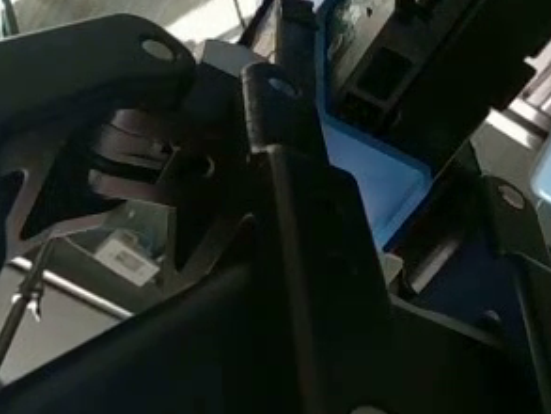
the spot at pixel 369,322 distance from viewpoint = 79 mm
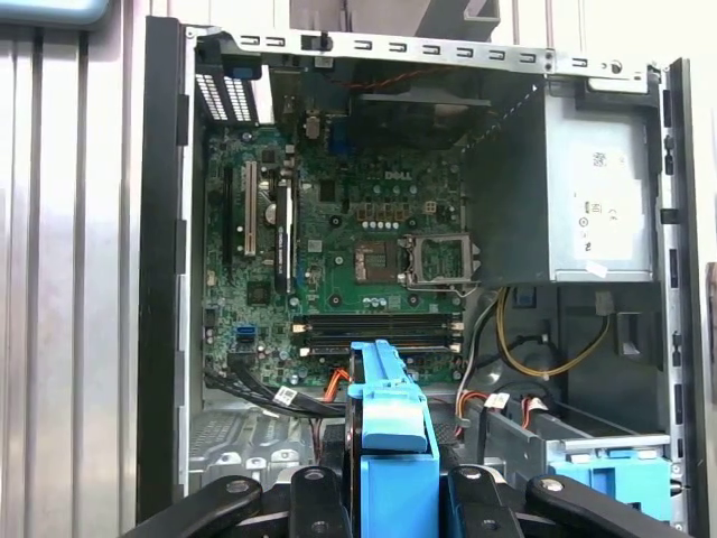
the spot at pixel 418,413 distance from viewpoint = 127 mm
